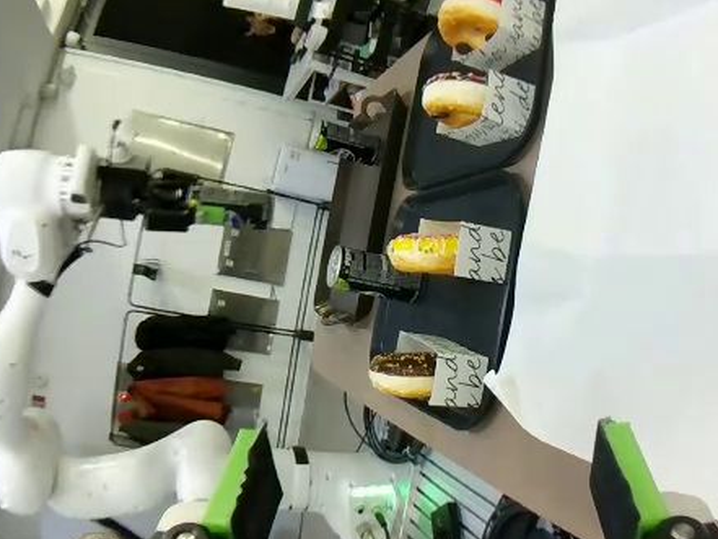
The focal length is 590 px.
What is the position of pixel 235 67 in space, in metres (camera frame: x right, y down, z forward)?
(-0.898, -1.433, 4.022)

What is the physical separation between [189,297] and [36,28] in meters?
2.077

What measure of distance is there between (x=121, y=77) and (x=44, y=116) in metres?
0.612

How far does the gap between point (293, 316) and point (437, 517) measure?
345.8cm

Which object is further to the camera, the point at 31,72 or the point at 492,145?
the point at 31,72

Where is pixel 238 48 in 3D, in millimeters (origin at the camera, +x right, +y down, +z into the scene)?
(-882, -1579, 4012)

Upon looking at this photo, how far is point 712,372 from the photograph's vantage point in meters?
0.290

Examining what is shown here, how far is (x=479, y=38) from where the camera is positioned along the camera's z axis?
0.567m

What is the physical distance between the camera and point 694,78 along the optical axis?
1.085ft

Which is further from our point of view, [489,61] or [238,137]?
[238,137]

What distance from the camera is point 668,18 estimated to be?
355 mm

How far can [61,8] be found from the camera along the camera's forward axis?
3.244 metres

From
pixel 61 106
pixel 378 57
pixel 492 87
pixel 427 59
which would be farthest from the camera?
pixel 61 106

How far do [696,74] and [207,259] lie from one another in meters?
3.951

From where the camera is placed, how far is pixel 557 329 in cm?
42.2

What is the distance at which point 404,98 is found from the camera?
3.012ft

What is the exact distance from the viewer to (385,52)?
9.714 ft

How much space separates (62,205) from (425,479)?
26.45 inches

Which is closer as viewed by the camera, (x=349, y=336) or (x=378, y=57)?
(x=349, y=336)

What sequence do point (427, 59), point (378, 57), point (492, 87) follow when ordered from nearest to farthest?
point (492, 87) → point (427, 59) → point (378, 57)

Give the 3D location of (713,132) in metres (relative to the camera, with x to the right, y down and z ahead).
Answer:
(0.216, -0.086, 0.313)

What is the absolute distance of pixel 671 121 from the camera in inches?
13.63

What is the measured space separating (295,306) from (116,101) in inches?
76.75
